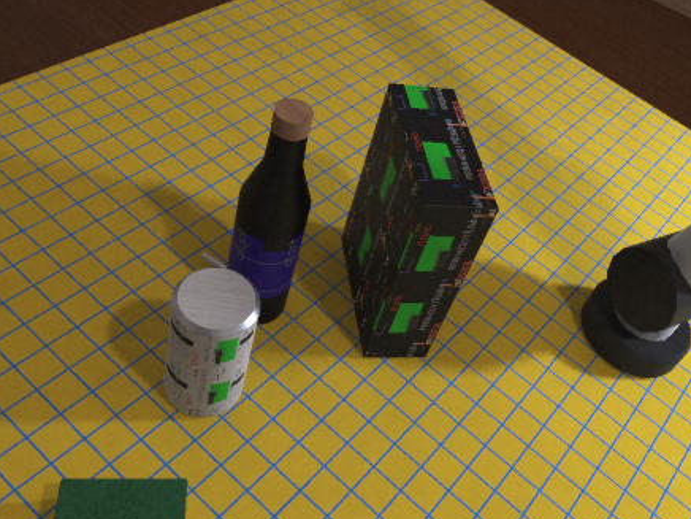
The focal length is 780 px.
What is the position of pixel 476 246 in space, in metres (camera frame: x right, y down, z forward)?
(0.107, -0.010, 0.635)

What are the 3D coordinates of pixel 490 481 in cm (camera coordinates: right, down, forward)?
(12.6, 19.2, 68.2)

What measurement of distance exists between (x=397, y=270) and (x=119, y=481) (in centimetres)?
26.2

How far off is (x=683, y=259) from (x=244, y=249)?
15.59 inches

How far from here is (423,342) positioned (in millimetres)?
733

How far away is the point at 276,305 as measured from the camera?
2.387 feet

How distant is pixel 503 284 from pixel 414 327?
17.0 centimetres

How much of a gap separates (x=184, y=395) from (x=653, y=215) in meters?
0.638

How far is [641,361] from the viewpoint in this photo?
77.1 cm

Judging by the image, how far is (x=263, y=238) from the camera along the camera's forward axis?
650 mm

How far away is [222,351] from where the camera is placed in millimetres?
594

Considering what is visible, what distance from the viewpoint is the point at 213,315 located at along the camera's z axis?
586mm

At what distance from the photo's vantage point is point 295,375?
0.712m

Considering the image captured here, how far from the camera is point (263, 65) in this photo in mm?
1003

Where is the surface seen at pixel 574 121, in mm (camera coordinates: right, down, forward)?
(321, -193, 1074)

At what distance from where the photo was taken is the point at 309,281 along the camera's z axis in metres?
0.786
